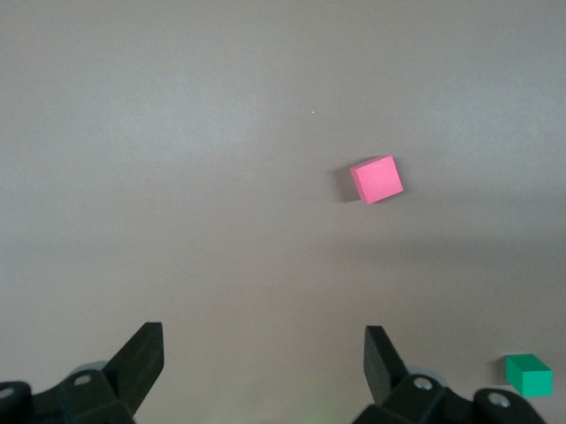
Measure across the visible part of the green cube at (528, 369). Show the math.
Physical span ~ 7.1 cm
Endpoints: (528, 354), (528, 396)
Span in the image = 396 - 354 = 42 px
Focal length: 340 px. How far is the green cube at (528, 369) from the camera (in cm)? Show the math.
Depth = focal length * physical span / span in the image = 340 * 7.1 / 42 = 57.5 cm
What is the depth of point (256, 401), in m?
0.676
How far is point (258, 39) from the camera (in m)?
0.560
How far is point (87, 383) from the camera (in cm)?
10.2
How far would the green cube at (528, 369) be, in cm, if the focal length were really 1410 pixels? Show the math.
Depth = focal length * physical span / span in the image = 1410 * 7.1 / 42 = 238.4 cm
